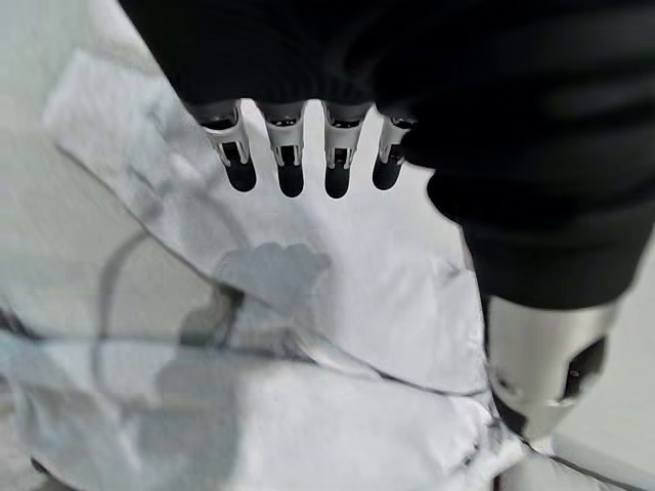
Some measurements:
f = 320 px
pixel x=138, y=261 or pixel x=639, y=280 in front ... Pixel x=138, y=261
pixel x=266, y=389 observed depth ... 22 cm
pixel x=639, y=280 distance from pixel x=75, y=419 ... 61 cm
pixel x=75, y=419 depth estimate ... 19 cm
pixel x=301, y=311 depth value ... 23 cm
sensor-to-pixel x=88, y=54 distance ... 17 cm
